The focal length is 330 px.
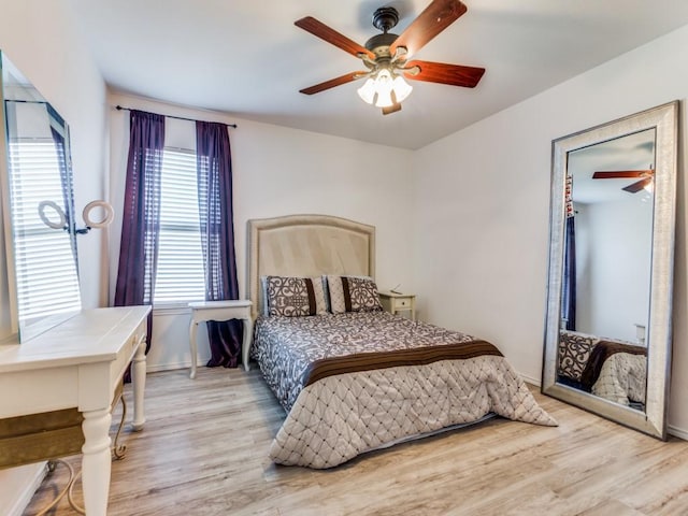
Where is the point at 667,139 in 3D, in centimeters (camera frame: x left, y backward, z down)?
(-216, -221, -79)

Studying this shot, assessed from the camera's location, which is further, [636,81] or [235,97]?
[235,97]

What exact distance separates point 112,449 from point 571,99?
13.8ft

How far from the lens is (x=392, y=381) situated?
2055 mm

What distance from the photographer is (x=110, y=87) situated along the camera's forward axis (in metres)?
3.09

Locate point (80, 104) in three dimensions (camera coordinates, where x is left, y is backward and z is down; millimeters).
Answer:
(1834, -2299, -1064)

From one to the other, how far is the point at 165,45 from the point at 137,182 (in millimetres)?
1344

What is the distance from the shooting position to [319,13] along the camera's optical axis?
2074 millimetres

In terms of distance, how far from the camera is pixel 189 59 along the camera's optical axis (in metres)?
2.62

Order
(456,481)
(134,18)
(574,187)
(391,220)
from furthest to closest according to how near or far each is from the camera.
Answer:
(391,220) > (574,187) > (134,18) > (456,481)

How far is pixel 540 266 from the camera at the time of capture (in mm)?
3045

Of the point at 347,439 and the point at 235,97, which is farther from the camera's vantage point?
the point at 235,97

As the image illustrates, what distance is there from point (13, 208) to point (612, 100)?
3727 millimetres

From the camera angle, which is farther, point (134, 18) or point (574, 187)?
point (574, 187)

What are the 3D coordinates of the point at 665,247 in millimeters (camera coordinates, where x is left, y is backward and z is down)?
(-2134, -2193, -68)

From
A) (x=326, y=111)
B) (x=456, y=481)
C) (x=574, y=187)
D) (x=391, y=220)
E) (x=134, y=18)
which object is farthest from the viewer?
(x=391, y=220)

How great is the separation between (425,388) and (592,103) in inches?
103

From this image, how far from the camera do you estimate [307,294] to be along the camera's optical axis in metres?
3.56

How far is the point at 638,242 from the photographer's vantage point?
2365 mm

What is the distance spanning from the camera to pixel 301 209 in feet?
13.3

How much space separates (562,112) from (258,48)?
2594 millimetres

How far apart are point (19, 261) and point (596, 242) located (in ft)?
11.5

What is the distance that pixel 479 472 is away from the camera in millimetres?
1819
